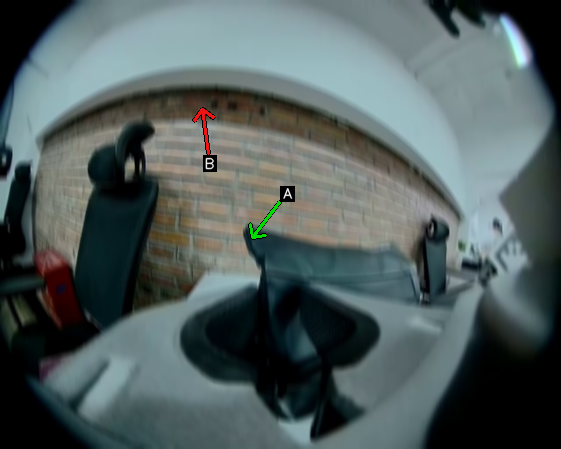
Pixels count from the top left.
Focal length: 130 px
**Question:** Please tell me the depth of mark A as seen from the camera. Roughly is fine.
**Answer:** 12 cm

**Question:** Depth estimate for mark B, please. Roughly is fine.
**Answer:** 37 cm

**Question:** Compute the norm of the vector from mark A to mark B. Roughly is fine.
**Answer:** 59 cm

